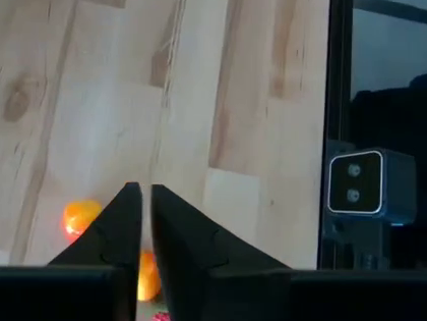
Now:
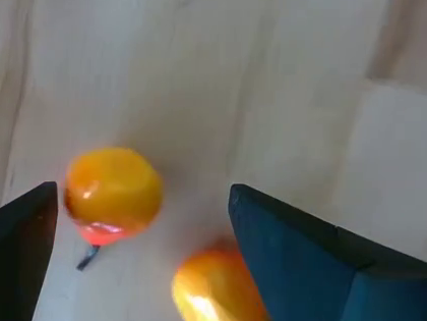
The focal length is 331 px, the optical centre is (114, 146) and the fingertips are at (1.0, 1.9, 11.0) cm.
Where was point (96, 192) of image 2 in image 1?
[77, 218]
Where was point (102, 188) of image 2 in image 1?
[80, 216]
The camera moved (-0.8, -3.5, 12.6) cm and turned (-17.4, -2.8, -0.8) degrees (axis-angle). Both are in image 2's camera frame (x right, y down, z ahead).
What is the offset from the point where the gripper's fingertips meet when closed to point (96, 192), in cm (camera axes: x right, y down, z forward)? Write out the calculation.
In image 1: (77, 218)
Lens distortion: small
With the camera's turn undone = (77, 218) rotated by (17.4, 2.8, 0.8) degrees = (94, 116)
Disparity in y = 116 − 192 = -76 px
Pixels from centre = 116 − 146 = -30 px
Depth = (focal length × move down − pixels from centre × move ahead) ÷ disparity = (331 × (-3.5) − (-30) × 12.6) ÷ (-76) = (-1158.5 − (-378)) ÷ (-76) = -780.5 ÷ (-76) = 10.3 cm
Right of the camera = (x − centre x) × depth ÷ focal length = (96 − 114) × 10.3 ÷ 331 = -0.6 cm
Down from the camera = (y − centre y) × depth ÷ focal length = (192 − 146) × 10.3 ÷ 331 = 1.4 cm
Offset = (right, down, depth) − fingertips = (-0.6, 1.4, 10.3) − (1.0, 1.9, 11.0) = (-1.6, -0.5, -0.7) cm
Between the fingers? yes
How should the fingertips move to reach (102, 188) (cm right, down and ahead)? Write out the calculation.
In image 1: (80, 216)
Lens distortion: small
With the camera's turn undone = (80, 216) rotated by (17.4, 2.8, 0.8) degrees = (97, 114)
Disparity in y = 114 − 188 = -74 px
Pixels from centre = 114 − 146 = -32 px
Depth = (focal length × move down − pixels from centre × move ahead) ÷ disparity = (331 × (-3.5) − (-32) × 12.6) ÷ (-74) = (-1158.5 − (-403.2)) ÷ (-74) = -755.3 ÷ (-74) = 10.2 cm
Right of the camera = (x − centre x) × depth ÷ focal length = (102 − 114) × 10.2 ÷ 331 = -0.4 cm
Down from the camera = (y − centre y) × depth ÷ focal length = (188 − 146) × 10.2 ÷ 331 = 1.3 cm
Offset = (right, down, depth) − fingertips = (-0.4, 1.3, 10.2) − (1.0, 1.9, 11.0) = (-1.4, -0.6, -0.8) cm
Between the fingers? yes
